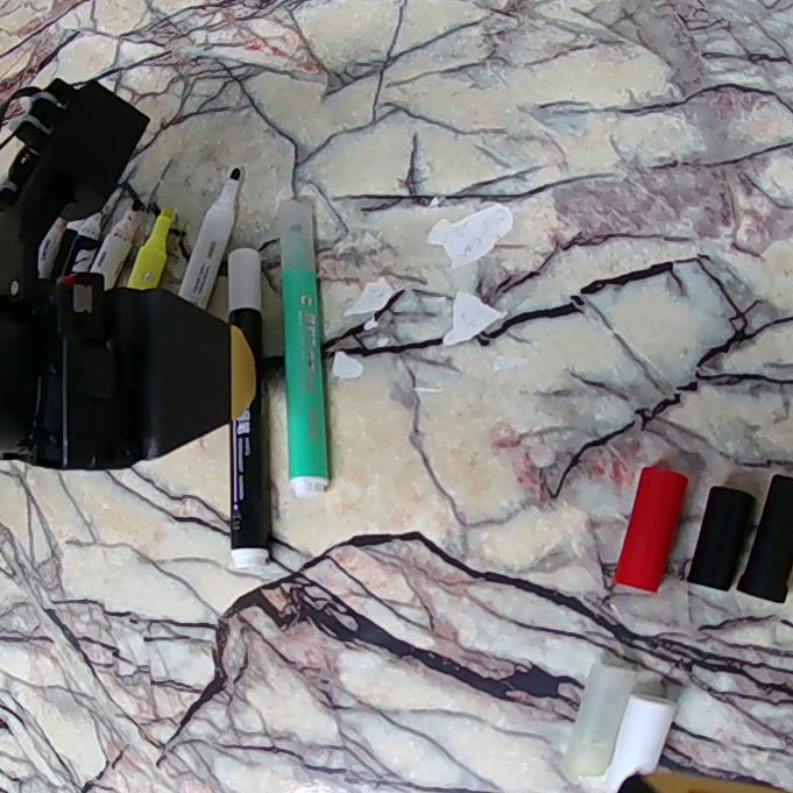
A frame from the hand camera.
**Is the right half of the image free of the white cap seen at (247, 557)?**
yes

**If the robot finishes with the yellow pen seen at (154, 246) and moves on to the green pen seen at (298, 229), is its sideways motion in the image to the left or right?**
right

